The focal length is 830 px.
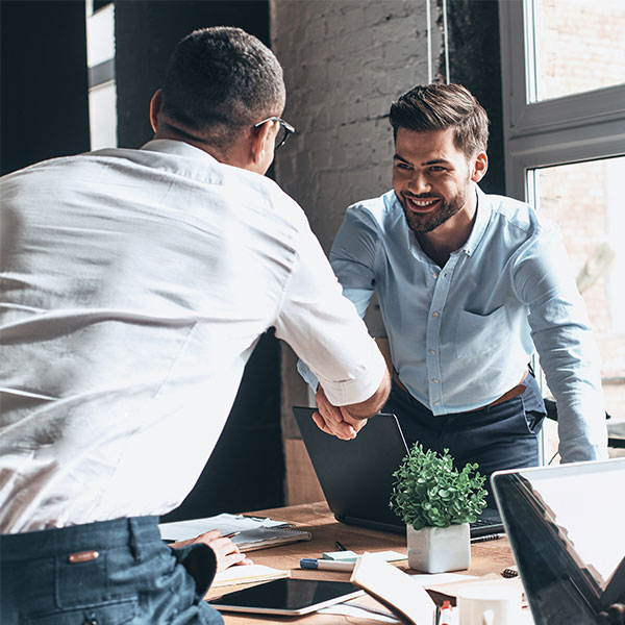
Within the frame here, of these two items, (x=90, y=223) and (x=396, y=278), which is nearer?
(x=90, y=223)

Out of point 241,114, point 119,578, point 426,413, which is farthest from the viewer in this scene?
point 426,413

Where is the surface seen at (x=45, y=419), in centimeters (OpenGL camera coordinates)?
(-32, -13, -98)

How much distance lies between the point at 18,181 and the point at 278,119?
0.41 metres

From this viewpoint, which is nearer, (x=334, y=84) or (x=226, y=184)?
(x=226, y=184)

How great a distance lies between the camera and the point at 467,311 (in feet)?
7.39

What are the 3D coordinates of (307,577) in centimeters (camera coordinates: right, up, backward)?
(-1, -47, -145)

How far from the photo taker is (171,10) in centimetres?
368

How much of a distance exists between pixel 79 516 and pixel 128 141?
284cm

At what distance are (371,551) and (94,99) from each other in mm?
2631

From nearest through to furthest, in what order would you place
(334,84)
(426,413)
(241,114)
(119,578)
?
1. (119,578)
2. (241,114)
3. (426,413)
4. (334,84)

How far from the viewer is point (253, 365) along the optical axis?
3904 millimetres

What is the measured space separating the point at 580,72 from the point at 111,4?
77.8 inches

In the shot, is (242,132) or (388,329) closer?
(242,132)

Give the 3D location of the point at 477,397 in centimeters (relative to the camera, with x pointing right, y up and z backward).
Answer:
(45, -23, -226)

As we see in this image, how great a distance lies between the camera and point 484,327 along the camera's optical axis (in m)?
2.25

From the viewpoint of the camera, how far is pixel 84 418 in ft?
3.19

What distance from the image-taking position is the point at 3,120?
3.20 metres

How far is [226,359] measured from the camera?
1.10m

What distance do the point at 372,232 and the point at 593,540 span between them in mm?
1461

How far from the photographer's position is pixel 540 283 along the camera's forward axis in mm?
2096

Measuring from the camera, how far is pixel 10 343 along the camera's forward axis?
40.5 inches

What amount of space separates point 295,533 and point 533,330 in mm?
786
